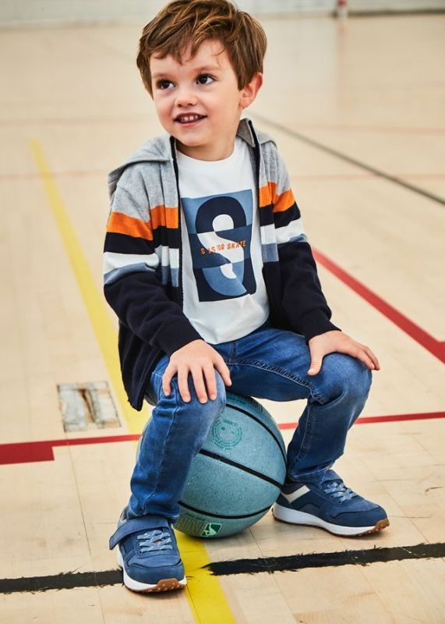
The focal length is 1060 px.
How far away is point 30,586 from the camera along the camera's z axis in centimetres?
254

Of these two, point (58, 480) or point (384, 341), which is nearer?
point (58, 480)

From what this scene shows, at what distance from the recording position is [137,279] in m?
2.54

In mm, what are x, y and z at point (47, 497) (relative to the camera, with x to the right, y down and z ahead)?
(-502, 530, 3033)

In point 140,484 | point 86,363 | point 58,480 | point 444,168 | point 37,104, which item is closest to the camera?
point 140,484

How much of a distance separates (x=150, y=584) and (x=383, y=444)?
1142 millimetres

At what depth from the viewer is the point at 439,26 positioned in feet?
67.5

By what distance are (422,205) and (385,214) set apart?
0.33 m

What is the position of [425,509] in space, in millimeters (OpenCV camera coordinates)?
(561, 547, 2930)

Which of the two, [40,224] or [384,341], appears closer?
[384,341]

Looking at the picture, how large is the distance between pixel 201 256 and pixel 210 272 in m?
0.05

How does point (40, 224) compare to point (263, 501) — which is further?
point (40, 224)

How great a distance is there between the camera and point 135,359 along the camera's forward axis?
8.68 feet

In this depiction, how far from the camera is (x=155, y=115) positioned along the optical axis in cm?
1056

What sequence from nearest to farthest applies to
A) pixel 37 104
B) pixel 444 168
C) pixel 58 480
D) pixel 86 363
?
pixel 58 480 → pixel 86 363 → pixel 444 168 → pixel 37 104

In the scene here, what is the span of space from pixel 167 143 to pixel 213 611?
1131 millimetres

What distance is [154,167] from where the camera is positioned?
2613 mm

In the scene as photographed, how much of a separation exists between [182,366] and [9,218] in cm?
443

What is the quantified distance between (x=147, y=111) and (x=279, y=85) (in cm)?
275

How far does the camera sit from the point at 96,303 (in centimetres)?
492

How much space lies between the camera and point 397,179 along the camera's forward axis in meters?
7.61

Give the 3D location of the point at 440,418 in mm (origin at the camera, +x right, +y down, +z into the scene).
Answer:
(734, 358, 3561)

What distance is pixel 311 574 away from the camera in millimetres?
2578
